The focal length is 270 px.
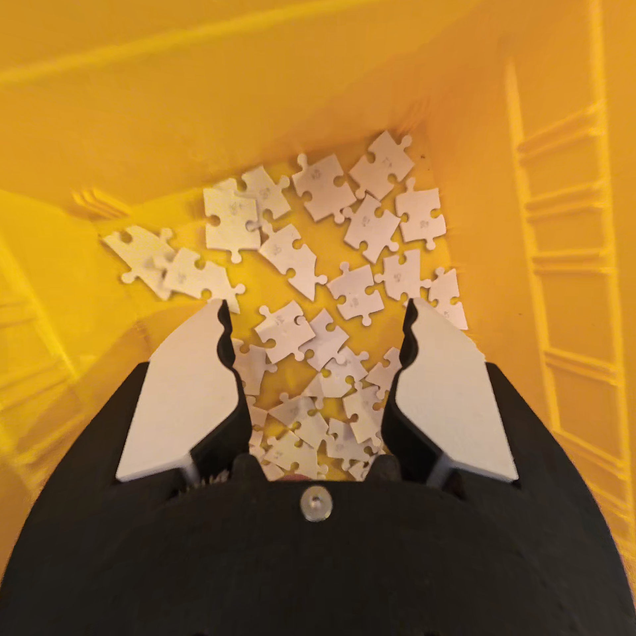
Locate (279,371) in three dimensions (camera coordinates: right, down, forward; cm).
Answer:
(-2.3, 3.2, 15.9)

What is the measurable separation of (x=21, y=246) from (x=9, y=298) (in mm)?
21

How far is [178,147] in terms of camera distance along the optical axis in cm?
10.1

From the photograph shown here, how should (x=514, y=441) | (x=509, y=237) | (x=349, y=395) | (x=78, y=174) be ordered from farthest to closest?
(x=349, y=395), (x=509, y=237), (x=78, y=174), (x=514, y=441)

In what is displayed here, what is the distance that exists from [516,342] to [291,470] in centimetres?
15.2

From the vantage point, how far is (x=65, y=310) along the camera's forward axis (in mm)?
97

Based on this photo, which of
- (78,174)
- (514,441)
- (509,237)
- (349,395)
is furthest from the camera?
(349,395)

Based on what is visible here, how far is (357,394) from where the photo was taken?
168 millimetres

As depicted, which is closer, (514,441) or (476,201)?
(514,441)

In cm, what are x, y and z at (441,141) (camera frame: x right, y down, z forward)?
(6.7, -9.6, 14.5)

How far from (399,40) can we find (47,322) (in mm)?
148

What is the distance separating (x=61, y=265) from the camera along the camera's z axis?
103mm

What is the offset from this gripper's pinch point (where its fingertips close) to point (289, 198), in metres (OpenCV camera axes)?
(-0.016, -0.054, 0.001)

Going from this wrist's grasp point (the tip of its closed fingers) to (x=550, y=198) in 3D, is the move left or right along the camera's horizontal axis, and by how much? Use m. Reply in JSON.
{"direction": "right", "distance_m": 0.094}

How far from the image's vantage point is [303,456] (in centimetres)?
16.9

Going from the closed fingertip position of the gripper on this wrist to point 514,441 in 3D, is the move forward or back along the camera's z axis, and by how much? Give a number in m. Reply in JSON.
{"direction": "back", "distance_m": 0.080}

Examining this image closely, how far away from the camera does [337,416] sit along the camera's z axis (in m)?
0.17

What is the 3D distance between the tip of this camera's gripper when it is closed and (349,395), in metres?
0.07

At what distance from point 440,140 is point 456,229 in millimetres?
48

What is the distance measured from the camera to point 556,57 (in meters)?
0.09

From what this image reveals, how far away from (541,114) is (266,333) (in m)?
0.15

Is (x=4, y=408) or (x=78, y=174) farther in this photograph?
(x=78, y=174)

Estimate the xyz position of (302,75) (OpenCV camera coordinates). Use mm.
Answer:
(-5, -79, 87)

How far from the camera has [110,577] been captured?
41 mm

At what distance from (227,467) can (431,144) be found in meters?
0.18

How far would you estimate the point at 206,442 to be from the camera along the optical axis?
63 millimetres
